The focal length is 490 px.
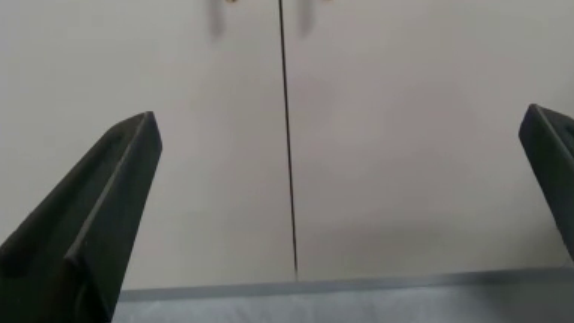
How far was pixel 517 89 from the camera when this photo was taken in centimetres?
45.1

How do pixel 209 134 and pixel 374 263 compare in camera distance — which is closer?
pixel 209 134

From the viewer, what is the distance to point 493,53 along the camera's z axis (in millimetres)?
423

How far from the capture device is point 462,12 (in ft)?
1.297

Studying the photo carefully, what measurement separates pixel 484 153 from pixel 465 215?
9.9 centimetres

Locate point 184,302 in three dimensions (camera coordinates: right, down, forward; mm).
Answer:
(-157, 215, 757)

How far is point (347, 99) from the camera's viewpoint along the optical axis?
452 millimetres

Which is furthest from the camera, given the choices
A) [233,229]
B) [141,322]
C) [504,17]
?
[141,322]

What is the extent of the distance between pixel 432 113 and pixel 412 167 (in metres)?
0.072

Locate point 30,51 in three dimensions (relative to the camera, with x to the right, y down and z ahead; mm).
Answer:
(-214, -92, 411)

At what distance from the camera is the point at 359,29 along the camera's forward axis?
1.322 feet

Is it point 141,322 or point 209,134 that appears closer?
point 209,134

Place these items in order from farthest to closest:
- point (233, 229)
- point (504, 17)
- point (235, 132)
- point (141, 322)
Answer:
point (141, 322) > point (233, 229) > point (235, 132) > point (504, 17)

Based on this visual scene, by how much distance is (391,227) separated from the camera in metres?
0.583

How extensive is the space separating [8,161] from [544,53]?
0.522 m

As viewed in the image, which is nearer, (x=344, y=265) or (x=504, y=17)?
(x=504, y=17)

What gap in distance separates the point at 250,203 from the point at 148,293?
12.14 inches

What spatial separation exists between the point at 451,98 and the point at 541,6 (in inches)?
4.28

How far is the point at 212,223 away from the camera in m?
0.564

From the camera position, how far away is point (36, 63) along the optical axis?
0.419 meters

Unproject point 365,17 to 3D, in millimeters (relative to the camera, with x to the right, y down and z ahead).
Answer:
(64, -119, 395)

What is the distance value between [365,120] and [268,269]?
0.847 ft

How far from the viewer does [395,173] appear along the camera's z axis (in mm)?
521
